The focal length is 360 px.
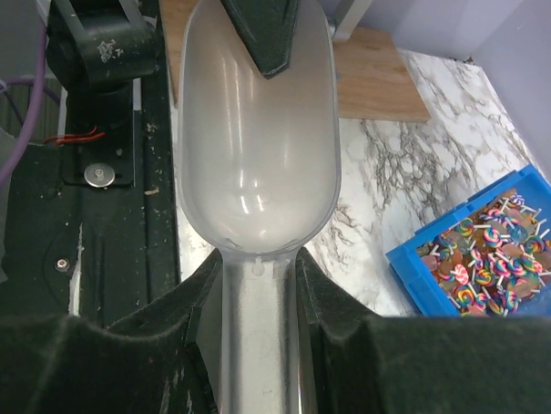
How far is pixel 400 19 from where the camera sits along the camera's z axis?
2.361 ft

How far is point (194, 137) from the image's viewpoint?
12.8cm

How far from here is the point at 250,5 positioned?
0.14 metres

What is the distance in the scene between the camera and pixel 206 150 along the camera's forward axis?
128 mm

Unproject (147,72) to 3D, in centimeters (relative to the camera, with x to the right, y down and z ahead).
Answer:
(-12.3, -12.9, 34.2)

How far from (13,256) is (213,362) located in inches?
12.57

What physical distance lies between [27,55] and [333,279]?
0.45m

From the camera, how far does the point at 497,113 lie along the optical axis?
2.441 feet

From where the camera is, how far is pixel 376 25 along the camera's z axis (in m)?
0.72

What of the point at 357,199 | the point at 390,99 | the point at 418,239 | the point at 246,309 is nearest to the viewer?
the point at 246,309

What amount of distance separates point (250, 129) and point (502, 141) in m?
0.74

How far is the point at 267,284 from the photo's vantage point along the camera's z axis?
118mm

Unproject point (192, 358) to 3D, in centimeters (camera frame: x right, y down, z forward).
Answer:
(-1.7, 3.0, 7.1)

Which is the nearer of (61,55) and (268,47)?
(268,47)

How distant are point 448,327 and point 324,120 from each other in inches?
4.09

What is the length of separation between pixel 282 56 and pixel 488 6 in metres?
0.83

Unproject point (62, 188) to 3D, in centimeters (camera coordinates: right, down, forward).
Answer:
(-21.8, -1.9, 36.3)

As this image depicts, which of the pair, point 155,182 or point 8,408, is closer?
point 8,408

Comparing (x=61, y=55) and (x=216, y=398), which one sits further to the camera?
(x=61, y=55)

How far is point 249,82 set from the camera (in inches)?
5.37

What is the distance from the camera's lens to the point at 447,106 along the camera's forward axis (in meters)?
0.69

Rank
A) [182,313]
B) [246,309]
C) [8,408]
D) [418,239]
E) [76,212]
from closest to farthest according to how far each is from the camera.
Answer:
[8,408] → [182,313] → [246,309] → [76,212] → [418,239]

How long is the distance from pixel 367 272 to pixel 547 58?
0.63m
